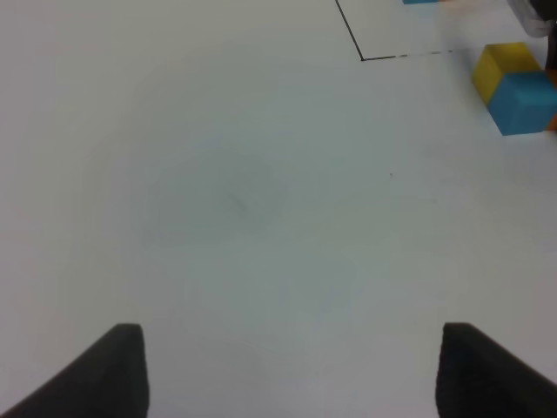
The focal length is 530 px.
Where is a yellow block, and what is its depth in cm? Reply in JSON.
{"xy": [501, 58], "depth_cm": 45.6}
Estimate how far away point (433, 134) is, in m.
0.459
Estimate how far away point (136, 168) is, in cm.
43.3
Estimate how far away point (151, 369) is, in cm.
34.1
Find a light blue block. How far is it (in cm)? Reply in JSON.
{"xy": [523, 104], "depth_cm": 42.7}
